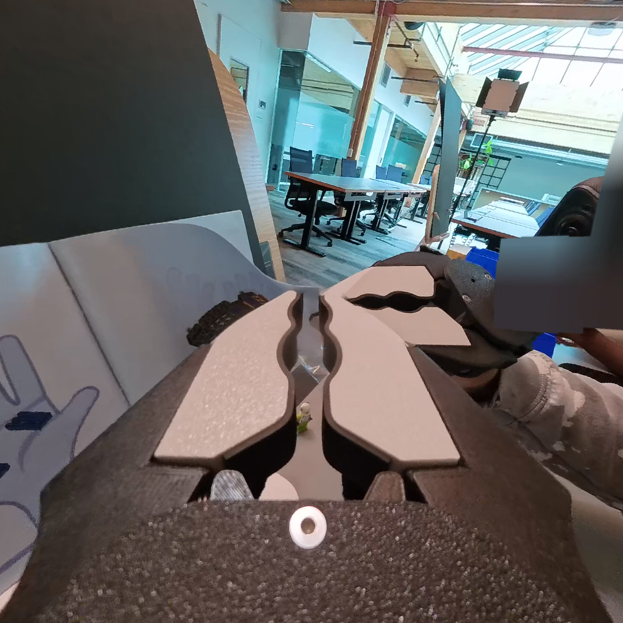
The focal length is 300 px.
Q: From the camera's point of view, is point (21, 444) more than 4 centimeters away?
A: yes
Q: In three-dimensional space, how far apart are point (154, 403) and the open instruction booklet seen at (115, 307)?
A: In the real scene, point (154, 403) and the open instruction booklet seen at (115, 307) are separated by 8.7 centimeters, point to point.
Q: What distance separates point (540, 22) from point (65, 154)?
A: The real-world distance between point (540, 22) and point (65, 154) is approximately 570.9 centimeters.
Q: Is point (297, 369) further away from the camera than the open instruction booklet seen at (115, 307)?
A: yes
Q: From the camera, how far is point (540, 22)?
A: The distance between the lens and point (540, 22) is 372.8 centimeters.
Q: Give the depth of point (197, 404) relative to the camera.
A: Point (197, 404) lies at roughly 7.4 centimeters from the camera.
